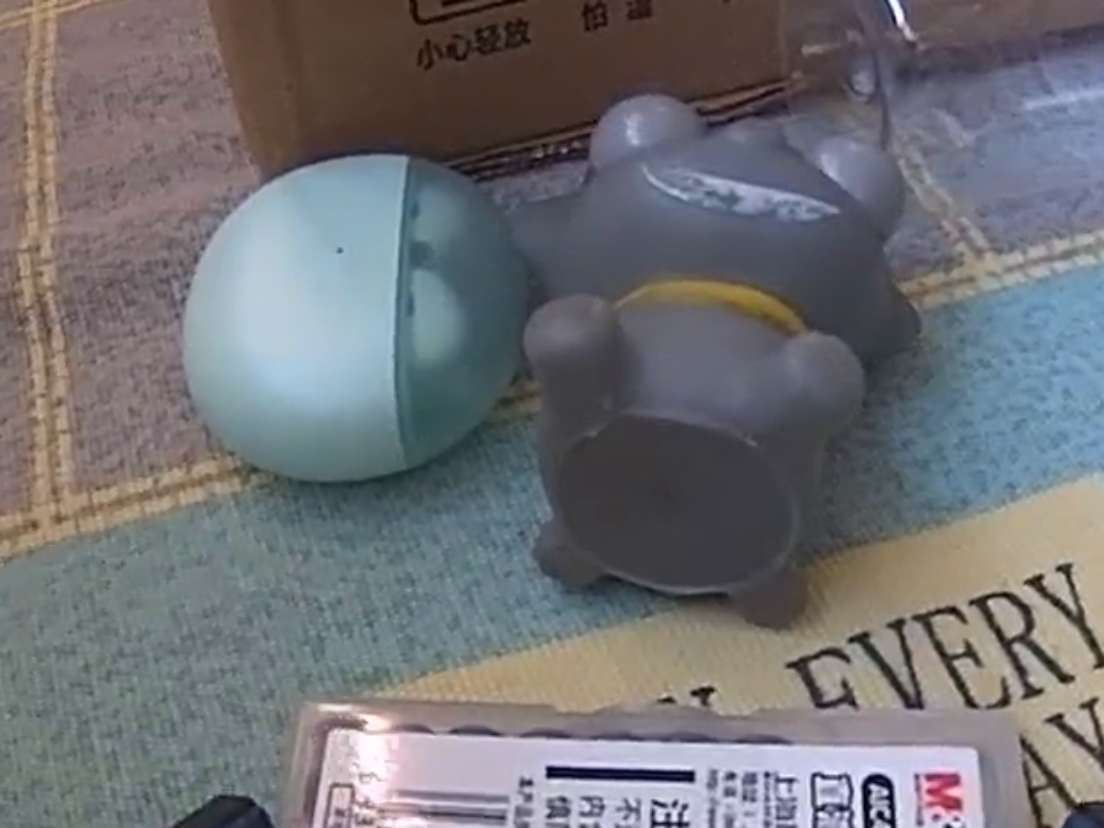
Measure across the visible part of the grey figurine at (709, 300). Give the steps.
True size ≈ 6.2 cm
Opposite edges: (650, 590), (745, 124)
Size in pixels = √((745 − 650)² + (590 − 124)²) = 476 px
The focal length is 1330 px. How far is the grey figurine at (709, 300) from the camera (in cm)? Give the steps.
Depth = focal length × true size ÷ size in pixels = 1330 × 6.2 ÷ 476 = 17.3 cm
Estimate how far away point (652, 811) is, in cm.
14.5
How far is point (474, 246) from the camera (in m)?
0.193
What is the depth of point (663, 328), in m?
0.157
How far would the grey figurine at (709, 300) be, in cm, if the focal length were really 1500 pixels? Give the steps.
Depth = focal length × true size ÷ size in pixels = 1500 × 6.2 ÷ 476 = 19.5 cm
